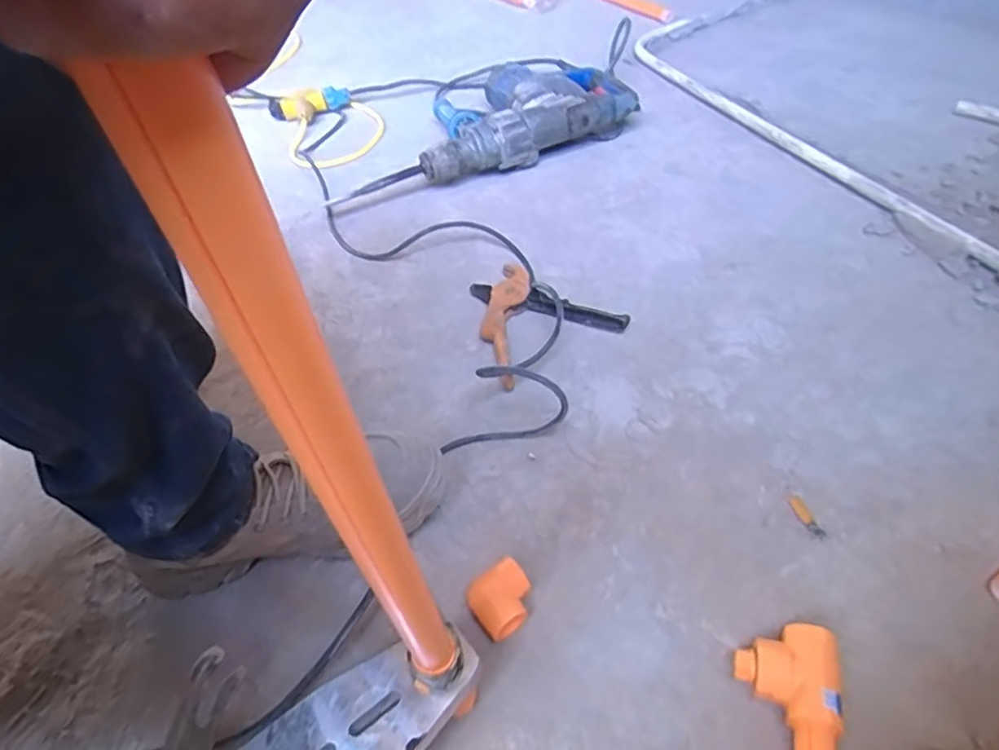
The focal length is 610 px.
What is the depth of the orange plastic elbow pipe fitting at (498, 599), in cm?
50.2
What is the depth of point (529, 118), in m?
0.99
